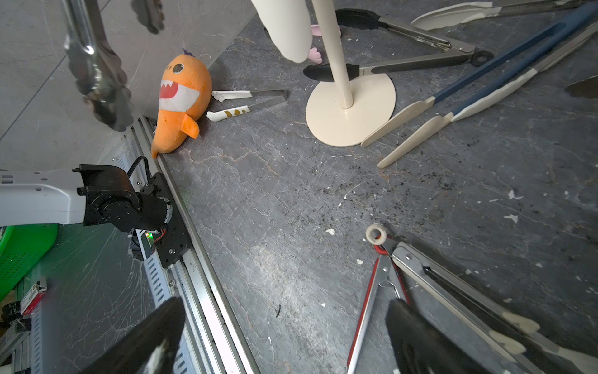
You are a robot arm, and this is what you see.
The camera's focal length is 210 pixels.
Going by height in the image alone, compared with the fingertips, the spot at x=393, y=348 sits lower.
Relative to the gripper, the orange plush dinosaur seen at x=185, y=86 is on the left.
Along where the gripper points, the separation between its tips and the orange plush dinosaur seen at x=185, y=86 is 38.1 centimetres.
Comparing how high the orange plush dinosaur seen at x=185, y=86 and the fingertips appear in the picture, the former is higher.
